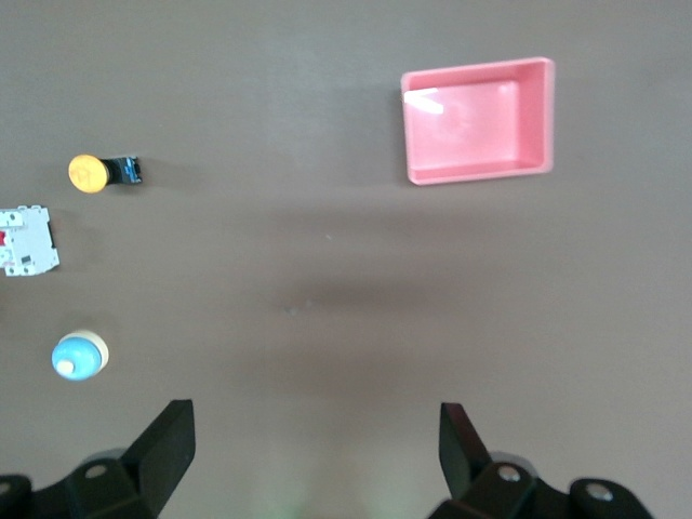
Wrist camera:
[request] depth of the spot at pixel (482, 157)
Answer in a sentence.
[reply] The camera sees the spot at pixel (482, 157) at a depth of 494mm.
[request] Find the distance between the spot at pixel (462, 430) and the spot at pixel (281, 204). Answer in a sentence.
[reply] Going straight from the spot at pixel (462, 430) to the spot at pixel (281, 204) covers 423mm.
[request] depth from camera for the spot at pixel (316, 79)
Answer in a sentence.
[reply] The range from the camera to the spot at pixel (316, 79) is 476mm.
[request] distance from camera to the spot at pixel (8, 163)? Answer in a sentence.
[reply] From where the picture was taken, the spot at pixel (8, 163) is about 506mm away.
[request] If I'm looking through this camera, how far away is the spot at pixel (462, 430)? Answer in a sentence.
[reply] The camera's distance to the spot at pixel (462, 430) comes out to 126mm.
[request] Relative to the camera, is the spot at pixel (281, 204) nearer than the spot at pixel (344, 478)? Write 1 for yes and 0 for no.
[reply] 1
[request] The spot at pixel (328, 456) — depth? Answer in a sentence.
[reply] The camera's distance to the spot at pixel (328, 456) comes out to 609mm.
